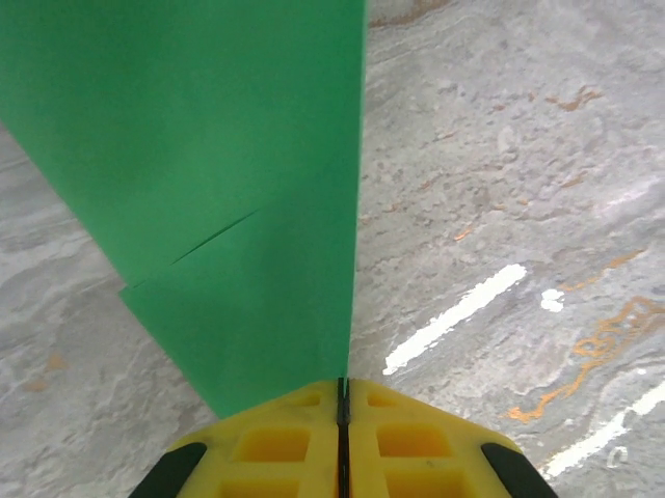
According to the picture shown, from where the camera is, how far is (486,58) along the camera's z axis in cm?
10.7

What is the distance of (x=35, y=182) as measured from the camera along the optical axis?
9.5 centimetres

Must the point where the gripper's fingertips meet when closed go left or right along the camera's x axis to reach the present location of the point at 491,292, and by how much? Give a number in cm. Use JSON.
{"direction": "right", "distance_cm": 4.1}

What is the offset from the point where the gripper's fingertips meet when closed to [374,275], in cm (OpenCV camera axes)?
(0.8, -2.8, 1.5)

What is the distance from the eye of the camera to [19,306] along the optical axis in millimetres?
97

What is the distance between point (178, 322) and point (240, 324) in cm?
1.5

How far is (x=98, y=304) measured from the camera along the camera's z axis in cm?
10.0

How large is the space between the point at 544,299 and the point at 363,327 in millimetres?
53

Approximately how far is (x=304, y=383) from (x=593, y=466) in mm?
93

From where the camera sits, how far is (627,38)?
0.11m

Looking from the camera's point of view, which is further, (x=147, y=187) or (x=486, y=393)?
(x=486, y=393)

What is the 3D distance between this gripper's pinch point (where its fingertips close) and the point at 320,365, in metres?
0.01

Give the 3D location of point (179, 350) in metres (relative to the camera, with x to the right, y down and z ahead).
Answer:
(-0.039, 0.025, 0.101)

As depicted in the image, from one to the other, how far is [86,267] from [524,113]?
0.12 meters

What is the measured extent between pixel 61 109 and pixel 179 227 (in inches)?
1.43

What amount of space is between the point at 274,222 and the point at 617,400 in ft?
0.38

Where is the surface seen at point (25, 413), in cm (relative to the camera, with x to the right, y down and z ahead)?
(-7.7, 4.1, 10.0)

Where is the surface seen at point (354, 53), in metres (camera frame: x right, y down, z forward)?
(0.004, -0.049, 0.101)

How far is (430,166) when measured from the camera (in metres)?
0.11

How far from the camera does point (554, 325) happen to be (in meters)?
0.12

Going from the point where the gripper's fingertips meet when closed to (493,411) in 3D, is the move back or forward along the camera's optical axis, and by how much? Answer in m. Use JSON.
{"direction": "forward", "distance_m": 0.023}

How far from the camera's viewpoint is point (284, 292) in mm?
101

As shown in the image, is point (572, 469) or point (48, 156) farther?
point (572, 469)

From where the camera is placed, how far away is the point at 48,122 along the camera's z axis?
9.1 cm

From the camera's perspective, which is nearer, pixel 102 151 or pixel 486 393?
pixel 102 151
